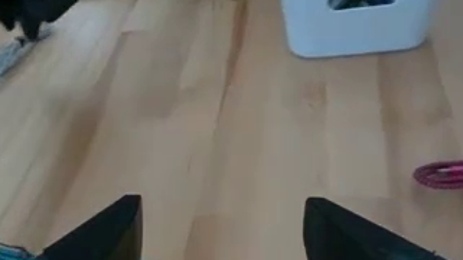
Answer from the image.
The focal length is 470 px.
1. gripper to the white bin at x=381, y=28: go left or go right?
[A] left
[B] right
B
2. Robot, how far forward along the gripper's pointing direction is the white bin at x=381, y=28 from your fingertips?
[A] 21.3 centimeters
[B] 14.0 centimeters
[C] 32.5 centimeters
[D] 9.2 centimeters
C
